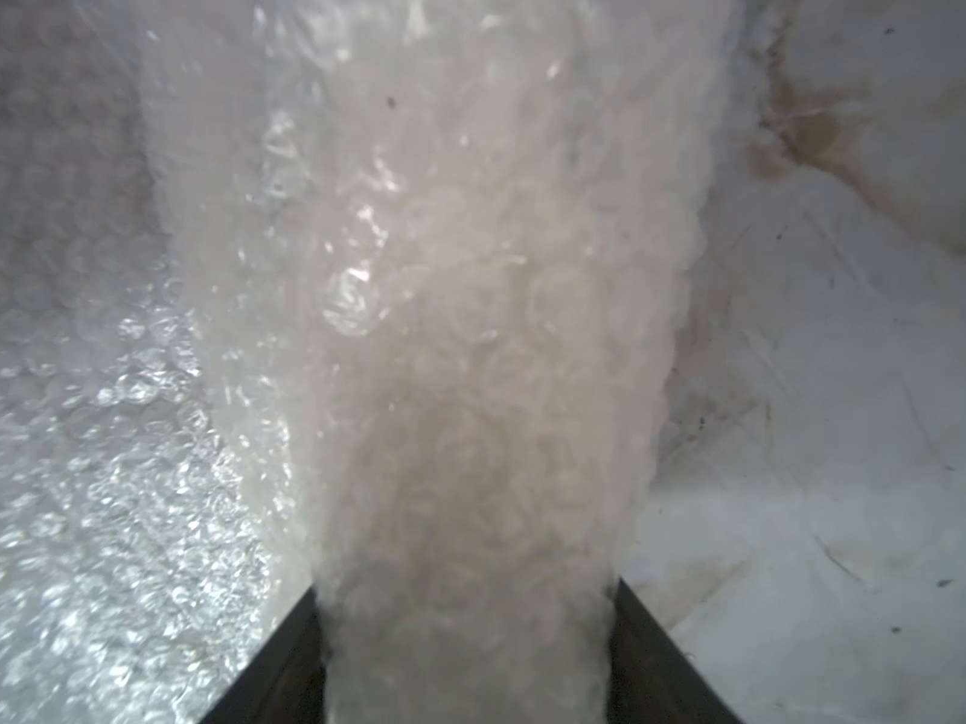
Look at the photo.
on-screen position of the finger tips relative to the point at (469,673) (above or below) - above
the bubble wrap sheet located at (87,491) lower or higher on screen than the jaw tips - higher
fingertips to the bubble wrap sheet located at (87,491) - 13.7 cm
